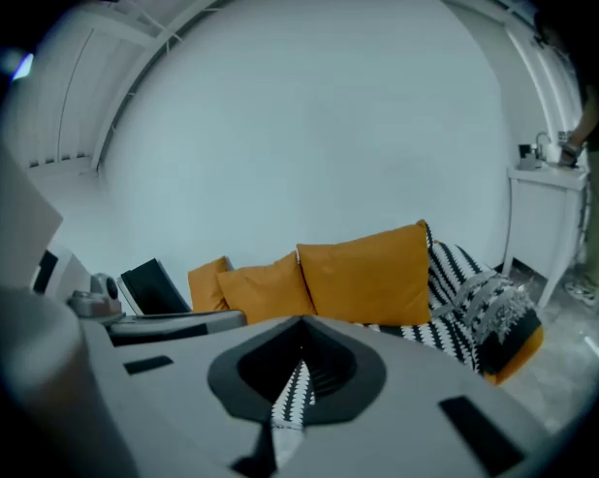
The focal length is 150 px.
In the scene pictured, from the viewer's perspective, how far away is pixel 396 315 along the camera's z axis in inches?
17.40

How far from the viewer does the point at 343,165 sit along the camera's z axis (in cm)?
58.6

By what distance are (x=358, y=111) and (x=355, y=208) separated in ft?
1.428

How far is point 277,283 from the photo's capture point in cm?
61.5

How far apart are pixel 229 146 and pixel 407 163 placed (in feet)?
2.797

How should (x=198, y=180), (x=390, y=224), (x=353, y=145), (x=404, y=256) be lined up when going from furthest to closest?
(x=198, y=180)
(x=390, y=224)
(x=353, y=145)
(x=404, y=256)

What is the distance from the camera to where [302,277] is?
63.3 cm

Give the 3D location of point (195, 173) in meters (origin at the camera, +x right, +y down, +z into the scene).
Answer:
(-0.610, -0.385, 0.718)

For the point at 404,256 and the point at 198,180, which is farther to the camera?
the point at 198,180

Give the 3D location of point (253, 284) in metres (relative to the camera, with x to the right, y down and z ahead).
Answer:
(-0.214, 0.213, 0.645)

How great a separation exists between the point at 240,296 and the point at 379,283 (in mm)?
630

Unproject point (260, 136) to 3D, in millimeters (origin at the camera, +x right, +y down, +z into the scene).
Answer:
(-185, -480, 599)

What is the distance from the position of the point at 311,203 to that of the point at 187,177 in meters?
0.772

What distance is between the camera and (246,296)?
2.197 ft

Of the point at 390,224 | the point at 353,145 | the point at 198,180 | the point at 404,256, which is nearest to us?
the point at 404,256

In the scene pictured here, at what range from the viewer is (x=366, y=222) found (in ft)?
2.124

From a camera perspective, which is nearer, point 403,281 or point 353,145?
point 403,281

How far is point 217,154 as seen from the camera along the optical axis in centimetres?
65.9

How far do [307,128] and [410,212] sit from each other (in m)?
0.609

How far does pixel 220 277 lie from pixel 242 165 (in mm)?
581

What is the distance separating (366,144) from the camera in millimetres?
534

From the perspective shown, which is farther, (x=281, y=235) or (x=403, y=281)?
(x=281, y=235)

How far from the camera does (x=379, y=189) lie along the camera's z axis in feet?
1.931
